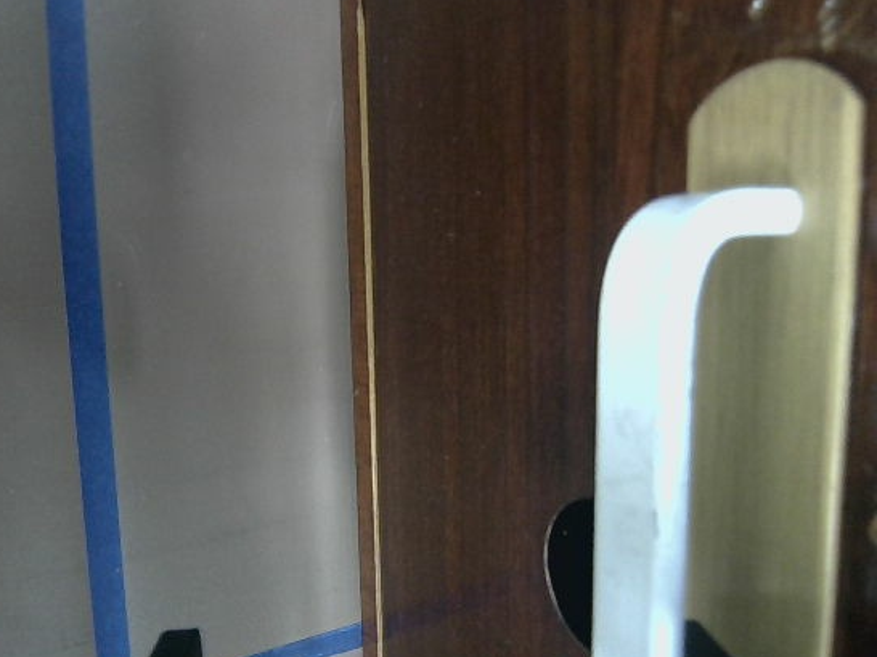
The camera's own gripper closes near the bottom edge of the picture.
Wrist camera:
**how much distance between gripper fingers and the white handle at pixel (644, 469)
In centimeters, please. Just the number.**
7.0

